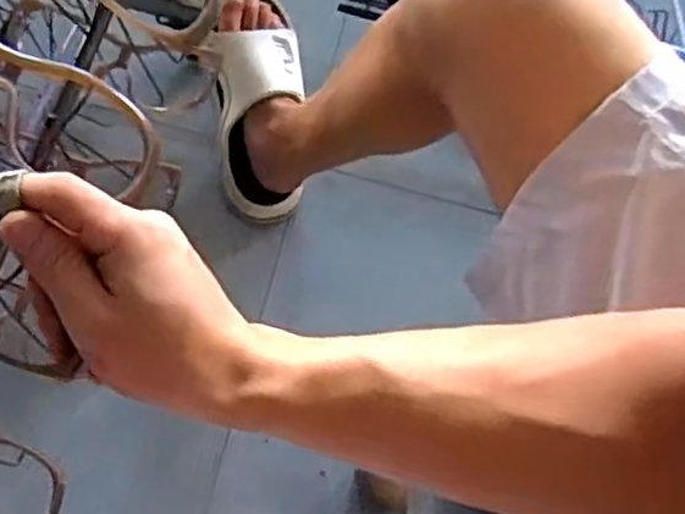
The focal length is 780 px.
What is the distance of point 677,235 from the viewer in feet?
1.535

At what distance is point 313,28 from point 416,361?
73.0 centimetres

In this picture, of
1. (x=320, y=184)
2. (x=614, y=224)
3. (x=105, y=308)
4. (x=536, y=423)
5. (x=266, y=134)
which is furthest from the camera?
(x=320, y=184)

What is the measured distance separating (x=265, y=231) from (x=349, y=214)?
0.313 ft

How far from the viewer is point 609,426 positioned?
0.346 meters

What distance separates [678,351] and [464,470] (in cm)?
9.4

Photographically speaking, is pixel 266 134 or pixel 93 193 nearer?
pixel 93 193

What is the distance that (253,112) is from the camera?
792mm

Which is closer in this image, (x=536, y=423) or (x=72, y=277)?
(x=72, y=277)

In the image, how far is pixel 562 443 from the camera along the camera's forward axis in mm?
348

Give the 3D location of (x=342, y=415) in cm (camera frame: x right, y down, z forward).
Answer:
(-0.3, 6.4, 33.1)

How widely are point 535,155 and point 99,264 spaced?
29.5 centimetres

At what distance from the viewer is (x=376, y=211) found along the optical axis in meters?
0.896

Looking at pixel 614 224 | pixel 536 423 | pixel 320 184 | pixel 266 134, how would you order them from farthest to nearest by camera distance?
1. pixel 320 184
2. pixel 266 134
3. pixel 614 224
4. pixel 536 423

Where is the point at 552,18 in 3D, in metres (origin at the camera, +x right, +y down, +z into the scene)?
(0.108, -0.130, 0.466)

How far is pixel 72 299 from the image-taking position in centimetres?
29.4

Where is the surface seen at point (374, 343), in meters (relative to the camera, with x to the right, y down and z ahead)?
(0.010, 0.037, 0.357)

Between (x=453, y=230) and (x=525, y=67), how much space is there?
43.9 cm

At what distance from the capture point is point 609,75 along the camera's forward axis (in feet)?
1.555

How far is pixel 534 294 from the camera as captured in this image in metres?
0.501

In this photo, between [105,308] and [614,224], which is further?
[614,224]

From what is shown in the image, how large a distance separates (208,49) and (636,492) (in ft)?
1.892

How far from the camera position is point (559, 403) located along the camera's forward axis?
0.347 m
